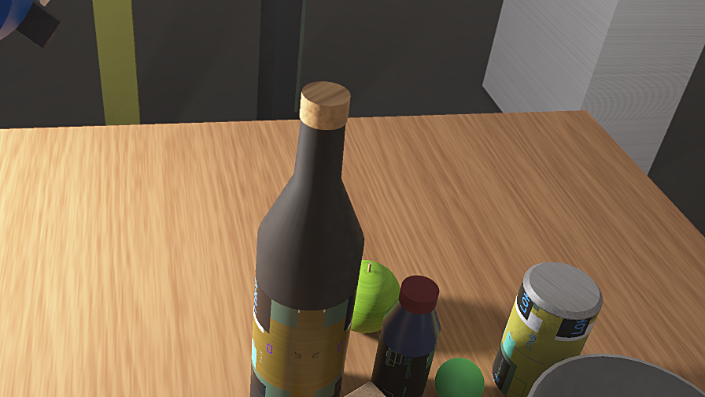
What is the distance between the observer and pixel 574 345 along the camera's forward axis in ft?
1.971

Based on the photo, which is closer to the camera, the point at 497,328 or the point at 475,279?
the point at 497,328

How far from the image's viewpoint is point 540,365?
615 mm

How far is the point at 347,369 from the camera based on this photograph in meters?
0.663

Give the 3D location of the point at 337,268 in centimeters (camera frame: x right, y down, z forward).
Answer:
(-1.0, 4.7, 49.3)

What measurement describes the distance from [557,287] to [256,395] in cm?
26.0

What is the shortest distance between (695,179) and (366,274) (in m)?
1.939

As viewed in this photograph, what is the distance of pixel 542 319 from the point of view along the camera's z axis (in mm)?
589

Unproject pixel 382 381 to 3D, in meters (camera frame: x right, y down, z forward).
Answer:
(0.025, 0.153, 0.611)

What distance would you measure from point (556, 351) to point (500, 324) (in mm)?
130

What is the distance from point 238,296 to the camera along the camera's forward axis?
719 mm

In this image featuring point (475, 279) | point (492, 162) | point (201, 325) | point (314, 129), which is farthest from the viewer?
point (492, 162)

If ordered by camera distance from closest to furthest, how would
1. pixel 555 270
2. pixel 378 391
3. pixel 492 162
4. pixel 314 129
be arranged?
pixel 314 129 < pixel 378 391 < pixel 555 270 < pixel 492 162

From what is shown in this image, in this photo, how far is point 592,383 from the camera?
0.601 m

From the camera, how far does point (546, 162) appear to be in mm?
978

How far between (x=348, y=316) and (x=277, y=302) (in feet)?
0.191

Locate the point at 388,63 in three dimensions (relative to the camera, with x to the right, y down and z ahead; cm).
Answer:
(13.1, -49.5, 268.2)

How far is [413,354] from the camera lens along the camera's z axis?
1.900ft

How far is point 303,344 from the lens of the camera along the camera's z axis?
530mm

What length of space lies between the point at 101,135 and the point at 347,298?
517mm

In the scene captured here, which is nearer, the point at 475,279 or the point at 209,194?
the point at 475,279

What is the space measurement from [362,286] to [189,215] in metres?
0.246
